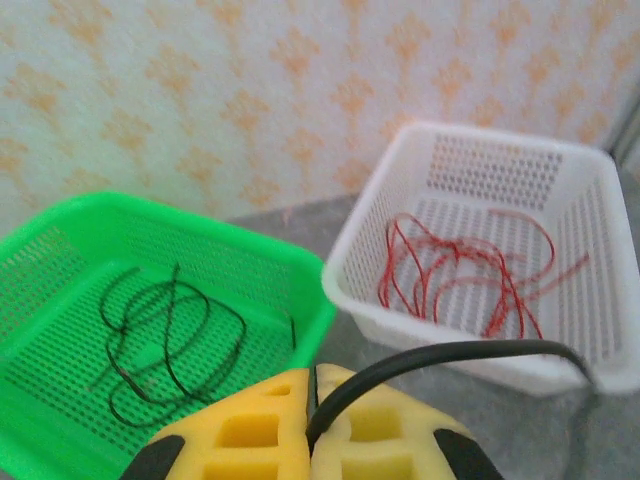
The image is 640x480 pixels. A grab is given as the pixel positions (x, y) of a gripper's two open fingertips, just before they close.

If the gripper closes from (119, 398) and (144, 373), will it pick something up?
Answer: Yes

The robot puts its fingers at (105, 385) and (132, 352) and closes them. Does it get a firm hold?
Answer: Yes

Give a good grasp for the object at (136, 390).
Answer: [[122, 399], [143, 375]]

